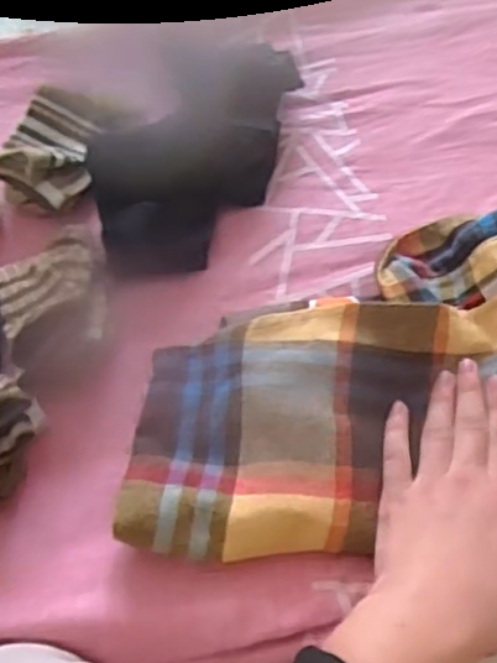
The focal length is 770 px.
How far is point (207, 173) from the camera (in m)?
0.569
